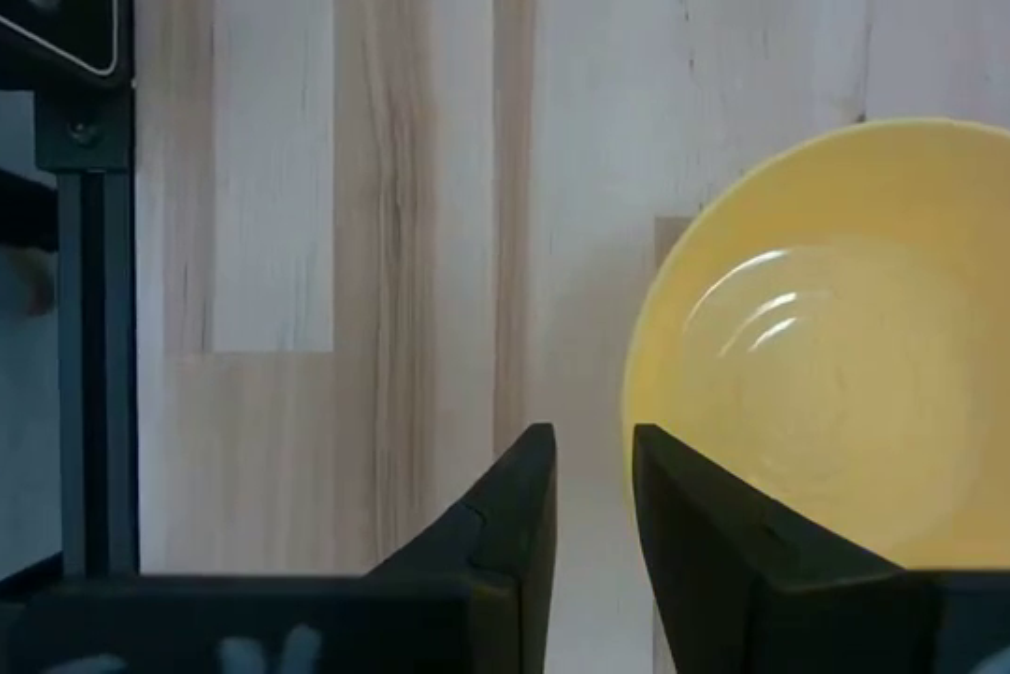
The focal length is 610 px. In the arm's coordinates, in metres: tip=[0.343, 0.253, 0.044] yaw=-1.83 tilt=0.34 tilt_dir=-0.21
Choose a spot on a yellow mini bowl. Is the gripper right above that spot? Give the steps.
Yellow mini bowl: at (833, 356)
Spot straight below the gripper: (578, 406)
Offset right in the picture ≈ 0.068 m
Offset up in the picture ≈ 0.014 m
Picture right, in the arm's axes = (cos(yaw), sin(yaw)) = (cos(-1.83), sin(-1.83)) = (-0.256, -0.967)
Picture up, in the arm's axes = (-sin(yaw), cos(yaw)) = (0.967, -0.256)
Move = offset right × picture right + offset up × picture up = 0.068 × (-0.256, -0.967) + 0.014 × (0.967, -0.256) = (-0.004, -0.069) m
Goal = tip + move = (0.343, 0.253) + (-0.004, -0.069) = (0.339, 0.184) m
Distance to move = √((-0.004)² + (-0.069)²) = 0.069 m
Lined up (within 0.02 m)? 0.069 ≥ 0.02, so no
